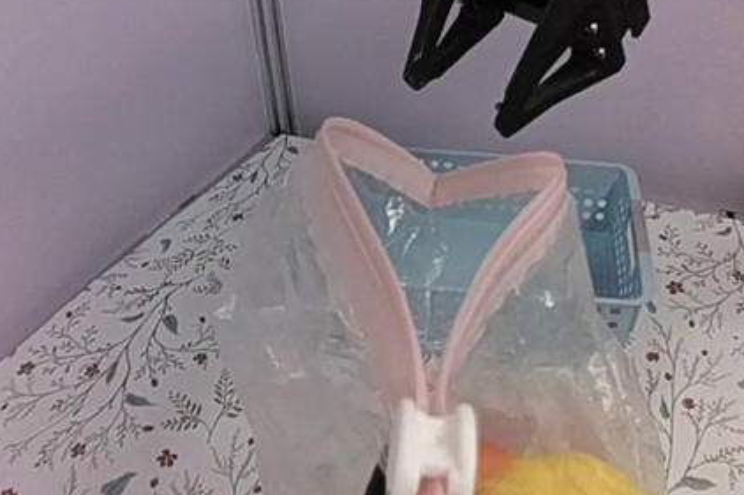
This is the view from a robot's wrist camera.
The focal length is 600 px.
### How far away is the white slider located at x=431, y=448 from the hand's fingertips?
0.6in

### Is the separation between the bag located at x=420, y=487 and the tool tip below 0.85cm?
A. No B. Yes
A

